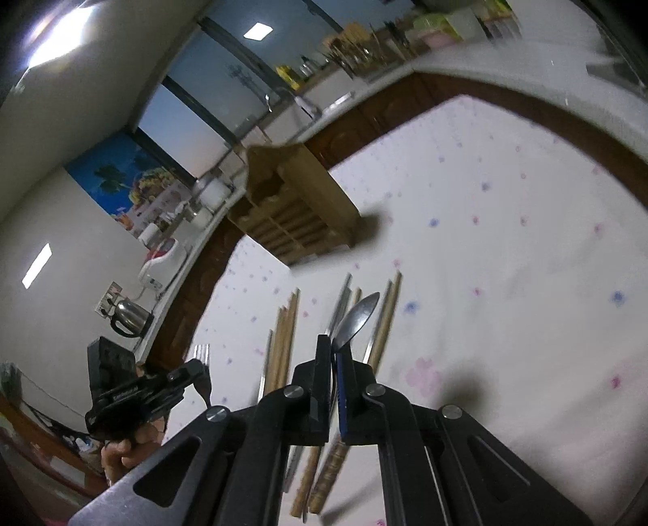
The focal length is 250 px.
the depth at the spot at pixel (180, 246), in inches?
around 49.8 inches
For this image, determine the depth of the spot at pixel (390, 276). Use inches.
around 9.7 inches
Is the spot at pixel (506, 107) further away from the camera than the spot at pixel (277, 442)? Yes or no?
yes
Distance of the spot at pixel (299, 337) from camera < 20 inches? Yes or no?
yes
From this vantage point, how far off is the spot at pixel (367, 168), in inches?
around 17.9 inches
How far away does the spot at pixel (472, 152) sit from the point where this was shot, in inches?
around 10.4 inches
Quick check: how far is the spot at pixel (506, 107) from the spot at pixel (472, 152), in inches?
around 9.5 inches
